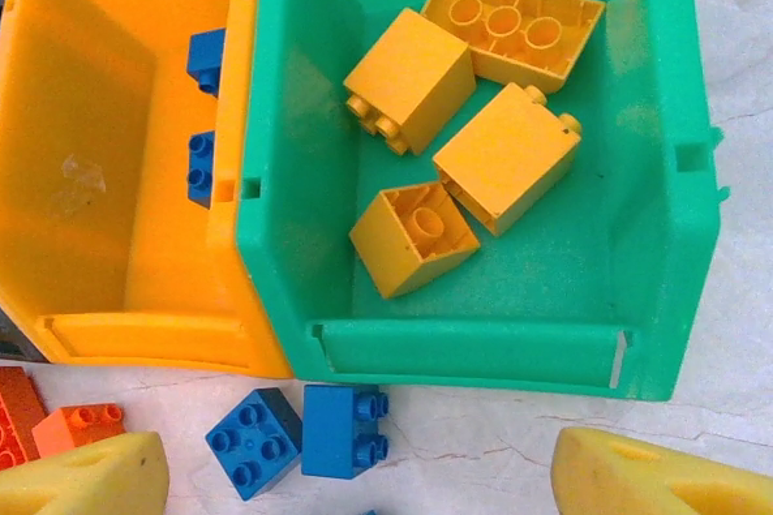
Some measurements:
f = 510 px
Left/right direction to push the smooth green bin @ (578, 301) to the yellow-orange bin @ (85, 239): left.
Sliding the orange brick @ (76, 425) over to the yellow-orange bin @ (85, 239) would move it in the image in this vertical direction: up.
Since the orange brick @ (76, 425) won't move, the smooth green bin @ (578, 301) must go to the left in the image to meet it.
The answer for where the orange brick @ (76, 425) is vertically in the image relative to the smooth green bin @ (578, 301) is down.
